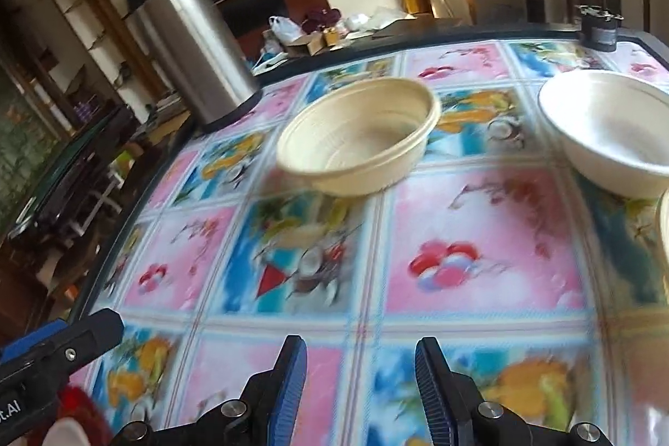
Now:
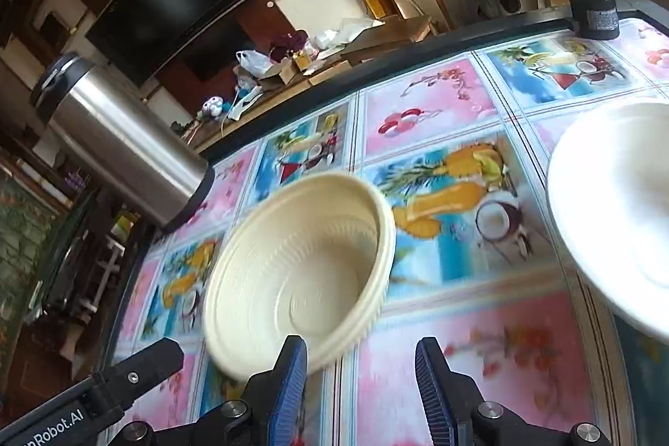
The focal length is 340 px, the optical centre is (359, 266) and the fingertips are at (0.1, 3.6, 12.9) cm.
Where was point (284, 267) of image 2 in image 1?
[341, 136]
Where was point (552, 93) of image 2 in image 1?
[553, 73]
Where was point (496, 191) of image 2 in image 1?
[504, 115]
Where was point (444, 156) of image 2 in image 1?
[468, 94]
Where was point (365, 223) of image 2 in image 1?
[412, 116]
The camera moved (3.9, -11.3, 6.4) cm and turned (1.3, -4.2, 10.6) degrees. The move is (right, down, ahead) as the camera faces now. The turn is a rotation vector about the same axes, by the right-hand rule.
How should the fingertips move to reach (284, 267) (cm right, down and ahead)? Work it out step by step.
In image 1: (341, 136)
Lens distortion: small
With the camera's turn undone = (341, 136) rotated by (-1.3, 4.2, -10.6) degrees = (343, 148)
Disparity in y = 148 − 267 = -119 px
Pixels from centre = 148 − 266 = -118 px
Depth = (focal length × move down − pixels from centre × move ahead) ÷ disparity = (340 × (-11.3) − (-118) × 6.4) ÷ (-119) = (-3842 − (-755.2)) ÷ (-119) = -3086.8 ÷ (-119) = 25.9 cm
Right of the camera = (x − centre x) × depth ÷ focal length = (284 − 359) × 25.9 ÷ 340 = -5.7 cm
Down from the camera = (y − centre y) × depth ÷ focal length = (267 − 266) × 25.9 ÷ 340 = 0.1 cm
Offset = (right, down, depth) − fingertips = (-5.7, 0.1, 25.9) − (0.1, 3.6, 12.9) = (-5.8, -3.5, 13.0) cm
Between the fingers? no
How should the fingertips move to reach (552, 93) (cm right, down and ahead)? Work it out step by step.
In image 1: (553, 73)
Lens distortion: too large to triangulate
Estimated depth ≈ 23.0 cm
Right of the camera ≈ 16.7 cm
Down from the camera ≈ -15.0 cm
Offset = (right, down, depth) − fingertips = (16.7, -15.0, 23.0) − (0.1, 3.6, 12.9) = (16.6, -18.6, 10.1) cm
Between the fingers? no
